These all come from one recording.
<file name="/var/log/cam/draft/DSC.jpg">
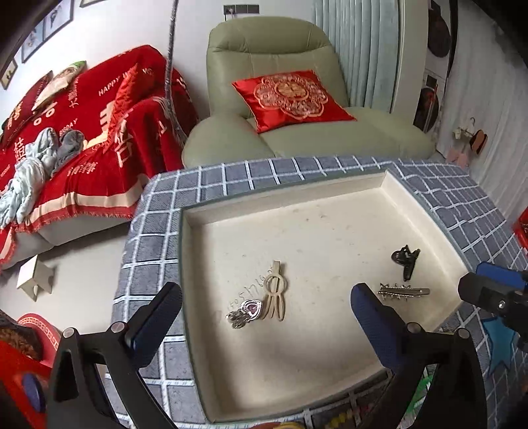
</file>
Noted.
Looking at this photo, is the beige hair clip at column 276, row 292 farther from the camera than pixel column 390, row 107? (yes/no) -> No
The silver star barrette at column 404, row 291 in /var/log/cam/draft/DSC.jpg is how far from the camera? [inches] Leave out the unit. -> 6.3
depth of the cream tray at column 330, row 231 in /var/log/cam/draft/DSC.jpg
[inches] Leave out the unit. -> 8.8
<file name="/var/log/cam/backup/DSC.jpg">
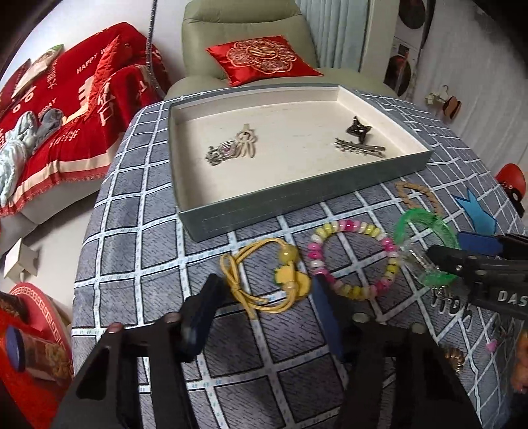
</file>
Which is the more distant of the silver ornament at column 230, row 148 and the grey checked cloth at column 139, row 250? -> silver ornament
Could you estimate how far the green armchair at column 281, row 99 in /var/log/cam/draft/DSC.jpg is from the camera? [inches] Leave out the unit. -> 26.7
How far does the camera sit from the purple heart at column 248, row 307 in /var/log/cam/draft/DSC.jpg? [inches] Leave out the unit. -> 6.4
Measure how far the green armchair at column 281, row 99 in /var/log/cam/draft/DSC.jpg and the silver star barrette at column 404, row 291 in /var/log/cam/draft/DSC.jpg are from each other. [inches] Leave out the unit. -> 30.0
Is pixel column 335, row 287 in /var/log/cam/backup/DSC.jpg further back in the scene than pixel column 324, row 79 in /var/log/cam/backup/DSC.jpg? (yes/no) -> No
